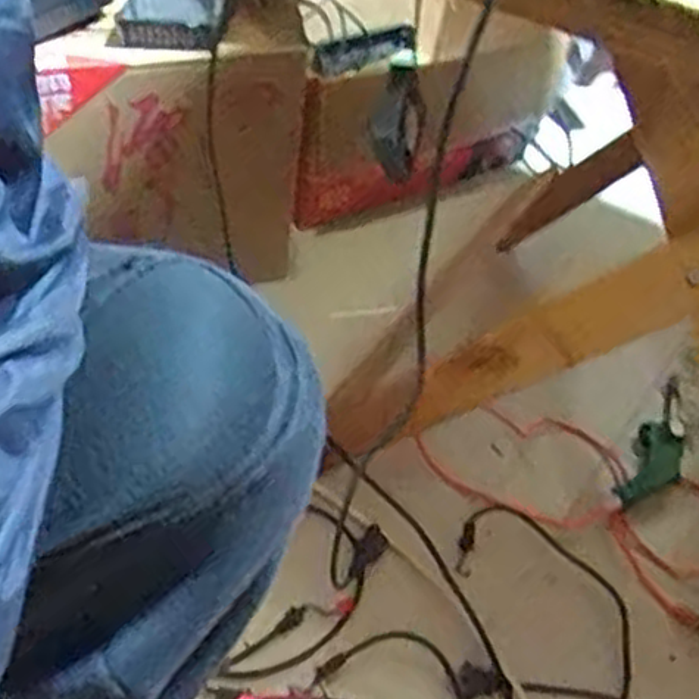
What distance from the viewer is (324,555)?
79.2 centimetres

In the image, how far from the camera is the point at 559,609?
834mm

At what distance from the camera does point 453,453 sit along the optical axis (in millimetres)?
958

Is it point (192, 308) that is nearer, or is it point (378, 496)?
point (192, 308)

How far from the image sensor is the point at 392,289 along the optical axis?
1.109m

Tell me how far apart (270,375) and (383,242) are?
0.796 m

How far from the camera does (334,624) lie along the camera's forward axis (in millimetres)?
789

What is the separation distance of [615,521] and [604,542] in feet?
0.123

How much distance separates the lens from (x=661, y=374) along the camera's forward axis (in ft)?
3.482

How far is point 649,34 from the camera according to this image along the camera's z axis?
1.526 feet

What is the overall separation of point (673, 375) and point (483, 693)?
444mm

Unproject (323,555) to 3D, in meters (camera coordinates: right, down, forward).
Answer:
(-0.022, 0.170, 0.793)

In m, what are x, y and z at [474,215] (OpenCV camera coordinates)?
(0.151, -0.161, 1.179)

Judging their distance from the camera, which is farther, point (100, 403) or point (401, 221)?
point (401, 221)

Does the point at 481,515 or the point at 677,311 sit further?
the point at 481,515

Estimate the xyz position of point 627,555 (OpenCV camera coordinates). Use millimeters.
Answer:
(252, 187, 886)

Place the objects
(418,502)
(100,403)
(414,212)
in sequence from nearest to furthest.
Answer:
(100,403)
(418,502)
(414,212)

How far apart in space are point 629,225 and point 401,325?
1.186 ft

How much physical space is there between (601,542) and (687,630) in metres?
0.104

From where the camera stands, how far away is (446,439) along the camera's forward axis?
3.155 feet

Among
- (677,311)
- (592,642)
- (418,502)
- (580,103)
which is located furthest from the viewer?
(580,103)

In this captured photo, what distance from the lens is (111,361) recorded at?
311 millimetres

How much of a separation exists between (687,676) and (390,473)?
30.6cm
